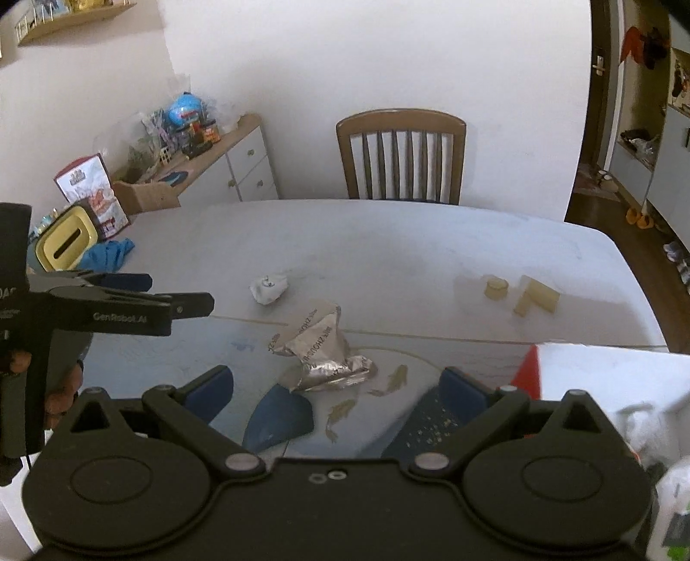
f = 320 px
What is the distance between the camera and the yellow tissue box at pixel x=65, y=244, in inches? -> 21.6 inches or so.
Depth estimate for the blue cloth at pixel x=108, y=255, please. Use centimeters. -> That's 56.1 centimeters.
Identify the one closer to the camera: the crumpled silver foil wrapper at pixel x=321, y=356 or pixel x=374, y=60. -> Should be the crumpled silver foil wrapper at pixel x=321, y=356.
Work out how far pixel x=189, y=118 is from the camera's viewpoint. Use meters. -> 0.985 meters, roughly.
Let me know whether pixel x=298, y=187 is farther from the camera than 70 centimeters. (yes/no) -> Yes.
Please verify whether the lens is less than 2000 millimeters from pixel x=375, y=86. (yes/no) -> Yes.
